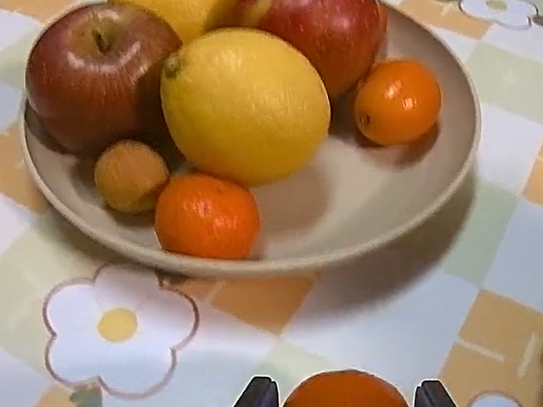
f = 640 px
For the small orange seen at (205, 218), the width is 36 millimeters.
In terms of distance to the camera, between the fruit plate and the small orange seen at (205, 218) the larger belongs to the fruit plate.
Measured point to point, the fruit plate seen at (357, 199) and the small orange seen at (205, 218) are 71 millimeters apart.
